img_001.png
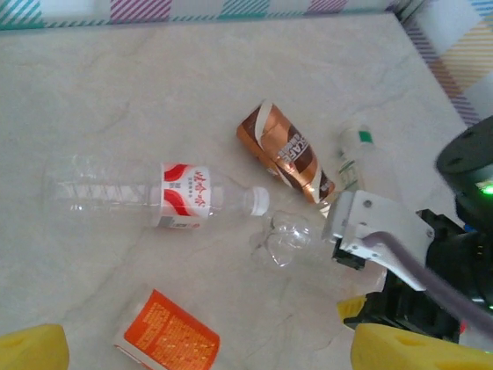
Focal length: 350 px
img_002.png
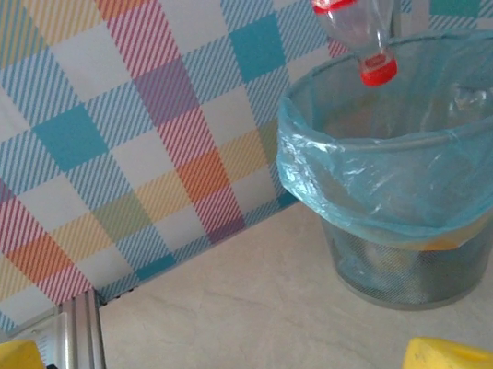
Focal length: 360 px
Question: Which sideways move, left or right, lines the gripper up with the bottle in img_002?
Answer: Right

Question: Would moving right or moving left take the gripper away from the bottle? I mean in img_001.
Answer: Right

